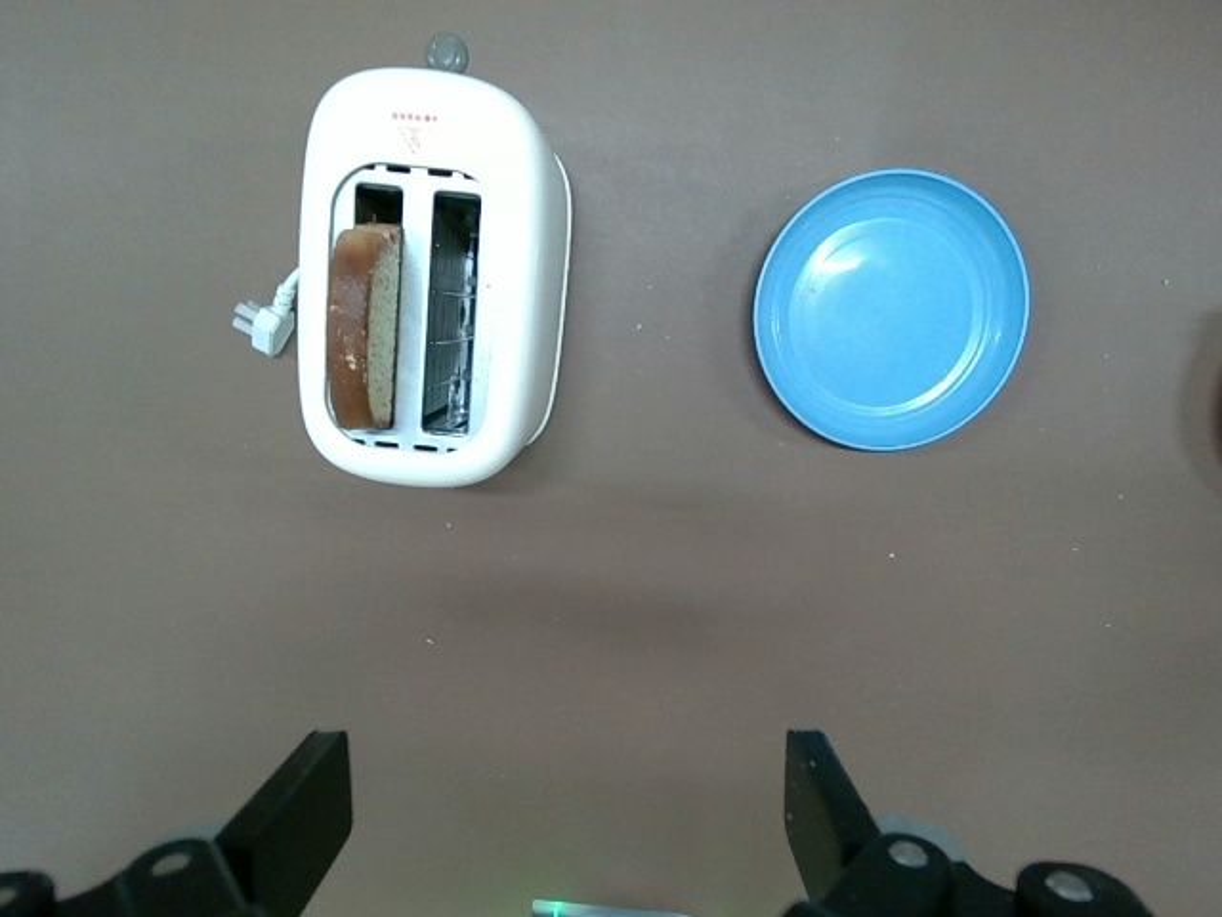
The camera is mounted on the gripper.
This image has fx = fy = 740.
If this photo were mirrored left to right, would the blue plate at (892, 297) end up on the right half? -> no
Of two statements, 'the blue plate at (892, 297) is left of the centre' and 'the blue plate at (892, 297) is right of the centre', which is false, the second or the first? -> the first
